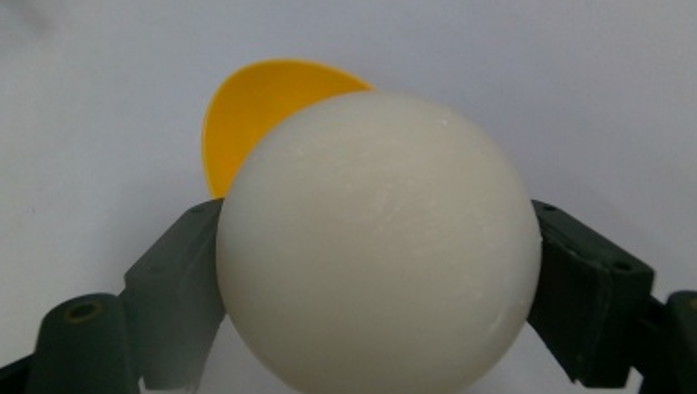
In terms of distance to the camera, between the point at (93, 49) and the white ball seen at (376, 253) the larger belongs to the point at (93, 49).
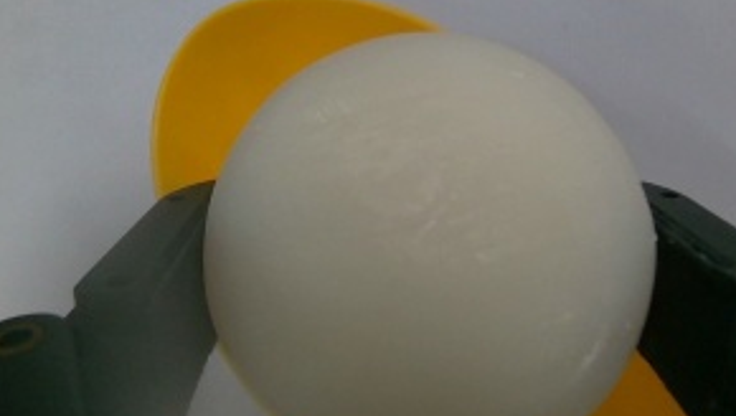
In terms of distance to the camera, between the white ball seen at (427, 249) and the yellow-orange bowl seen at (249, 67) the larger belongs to the yellow-orange bowl.
